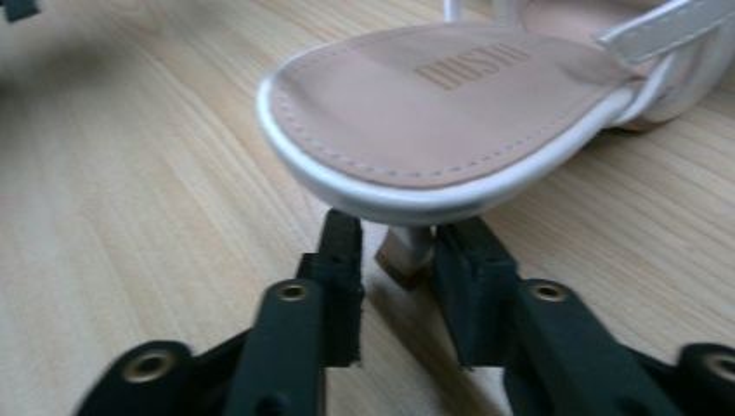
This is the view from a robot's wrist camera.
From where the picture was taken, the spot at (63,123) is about 18.1 centimetres away.
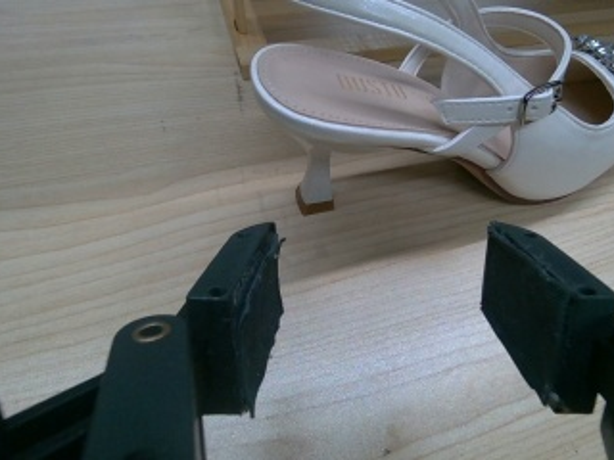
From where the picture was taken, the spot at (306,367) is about 15.3 centimetres away.
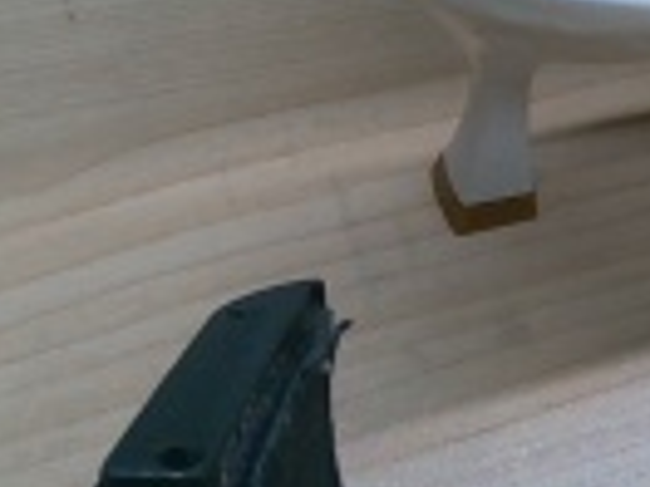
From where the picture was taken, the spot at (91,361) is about 17.5 centimetres away.
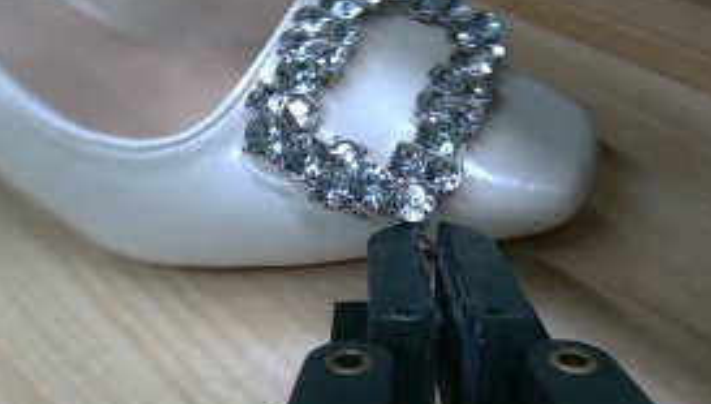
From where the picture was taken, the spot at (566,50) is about 16.6 centimetres away.
